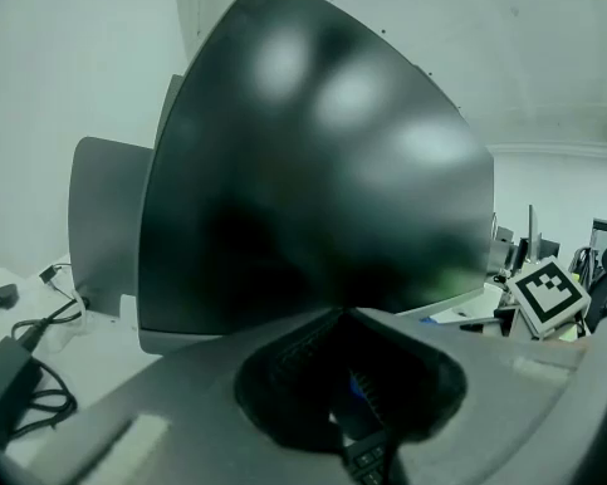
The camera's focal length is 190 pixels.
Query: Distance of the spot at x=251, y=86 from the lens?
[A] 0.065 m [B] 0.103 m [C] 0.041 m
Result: [B]
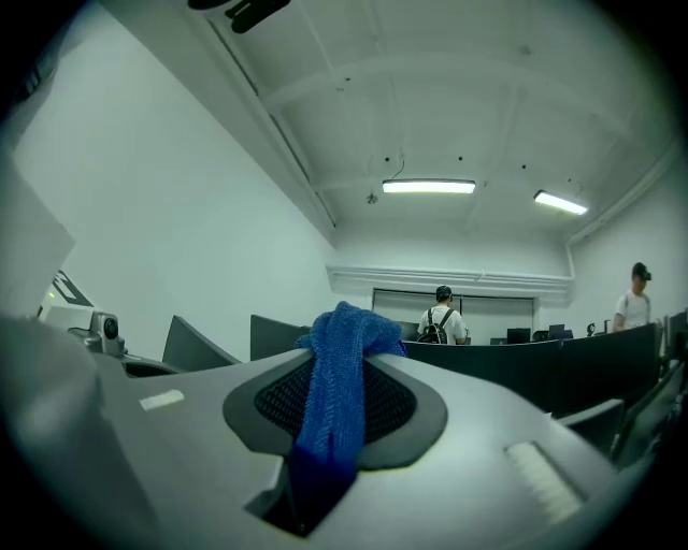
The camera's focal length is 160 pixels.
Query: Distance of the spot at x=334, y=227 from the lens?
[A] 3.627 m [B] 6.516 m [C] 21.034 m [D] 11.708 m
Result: [A]
